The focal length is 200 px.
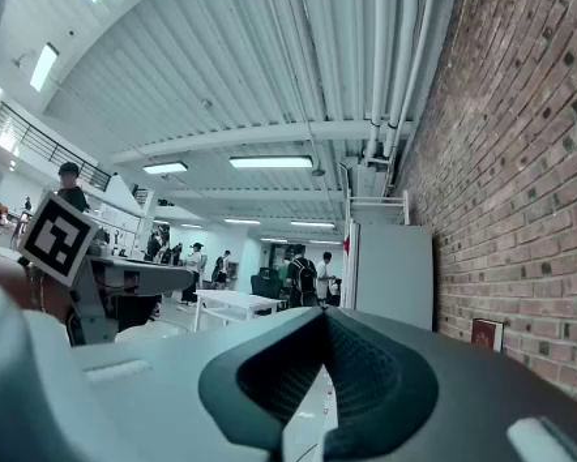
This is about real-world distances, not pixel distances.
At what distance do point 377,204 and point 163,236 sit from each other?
11.878 feet

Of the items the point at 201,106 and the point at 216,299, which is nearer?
the point at 216,299

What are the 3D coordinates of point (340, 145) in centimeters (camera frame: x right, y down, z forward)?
(67.7, -116.2, 244.7)

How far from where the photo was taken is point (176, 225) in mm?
5397

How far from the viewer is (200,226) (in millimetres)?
5235

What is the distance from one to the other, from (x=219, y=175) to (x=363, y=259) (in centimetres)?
358.6

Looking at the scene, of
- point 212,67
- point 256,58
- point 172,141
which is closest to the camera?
point 256,58

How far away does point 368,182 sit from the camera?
102.86 inches

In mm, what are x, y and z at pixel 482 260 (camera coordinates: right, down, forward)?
(798, 149, 587)

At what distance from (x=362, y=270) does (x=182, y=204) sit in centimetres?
488.7

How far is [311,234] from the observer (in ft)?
14.572

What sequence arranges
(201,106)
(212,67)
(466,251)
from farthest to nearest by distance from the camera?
(201,106) > (212,67) > (466,251)

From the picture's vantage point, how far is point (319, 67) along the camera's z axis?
1456 millimetres

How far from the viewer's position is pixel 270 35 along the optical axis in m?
1.211

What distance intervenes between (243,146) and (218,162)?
818 mm

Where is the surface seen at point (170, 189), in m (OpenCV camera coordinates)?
(-2.980, -0.958, 4.657)

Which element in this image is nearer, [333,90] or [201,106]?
[333,90]

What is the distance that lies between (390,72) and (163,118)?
9.799ft

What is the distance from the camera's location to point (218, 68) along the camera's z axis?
5.263 feet

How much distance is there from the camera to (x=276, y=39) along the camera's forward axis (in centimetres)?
123.9

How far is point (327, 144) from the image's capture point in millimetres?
2472

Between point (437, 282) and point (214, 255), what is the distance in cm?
480.3

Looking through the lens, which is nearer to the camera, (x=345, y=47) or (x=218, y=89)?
(x=345, y=47)
